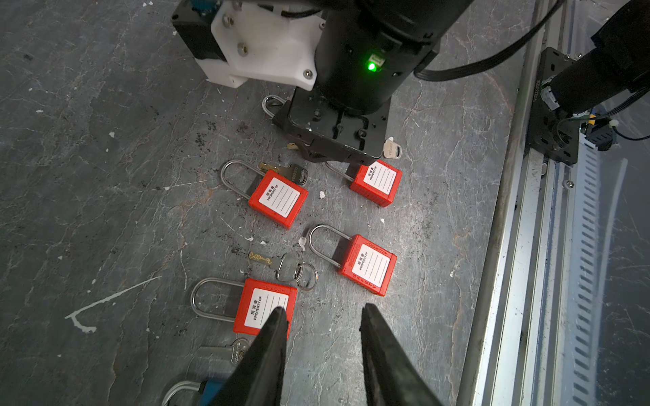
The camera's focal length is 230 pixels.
<question>Using a camera-centered coordinate system with x right, y down, z forward, where is the key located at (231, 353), in cm?</question>
<answer>(-7.9, 12.7, 19.2)</answer>
